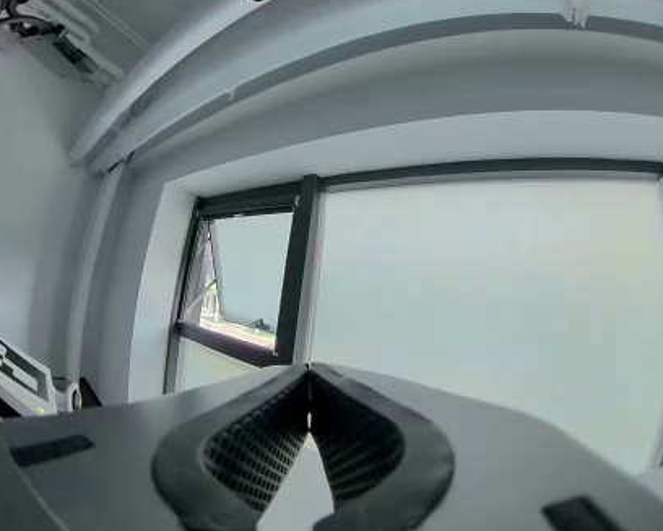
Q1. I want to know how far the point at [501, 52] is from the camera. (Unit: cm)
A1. The depth is 53.6 centimeters.

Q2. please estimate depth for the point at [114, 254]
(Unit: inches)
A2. 57.8 inches or so.

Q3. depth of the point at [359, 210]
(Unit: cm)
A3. Its depth is about 106.6 centimeters.

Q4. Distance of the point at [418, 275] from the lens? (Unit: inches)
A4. Approximately 36.5 inches.

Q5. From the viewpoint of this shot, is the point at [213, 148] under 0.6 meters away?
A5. no

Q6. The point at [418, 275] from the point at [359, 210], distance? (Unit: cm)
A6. Around 37.6 centimeters.

